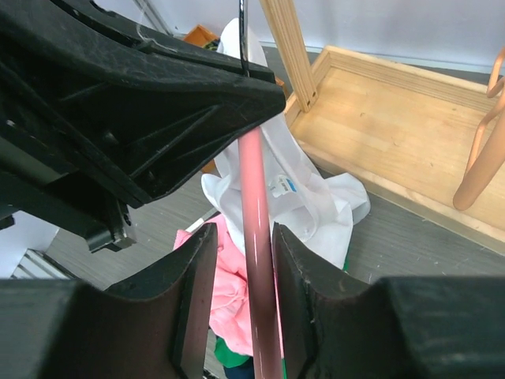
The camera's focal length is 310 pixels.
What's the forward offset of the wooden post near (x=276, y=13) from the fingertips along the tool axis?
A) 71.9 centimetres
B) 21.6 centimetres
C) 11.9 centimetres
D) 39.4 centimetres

D)

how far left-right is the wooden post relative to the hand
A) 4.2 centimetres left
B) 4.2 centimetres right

B)

